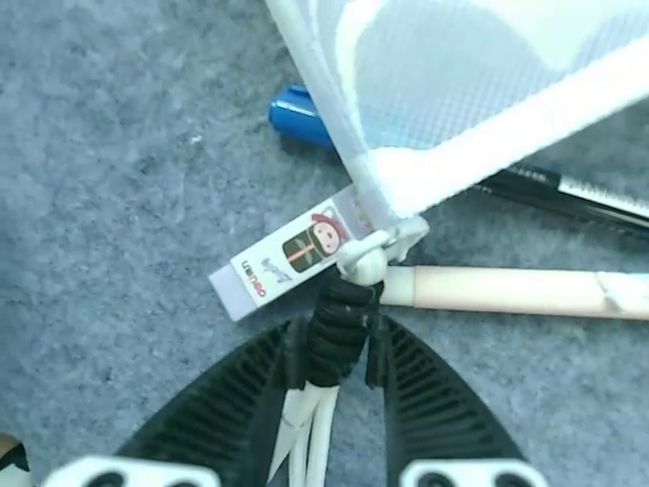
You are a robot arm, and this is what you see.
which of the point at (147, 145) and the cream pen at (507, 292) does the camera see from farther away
the point at (147, 145)
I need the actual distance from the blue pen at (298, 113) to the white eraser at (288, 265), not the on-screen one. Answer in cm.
approx. 4.2 cm
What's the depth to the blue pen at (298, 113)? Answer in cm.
approx. 12.7 cm
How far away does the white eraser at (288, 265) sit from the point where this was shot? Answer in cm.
approx. 12.8 cm
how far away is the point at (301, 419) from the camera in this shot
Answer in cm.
approx. 12.6 cm
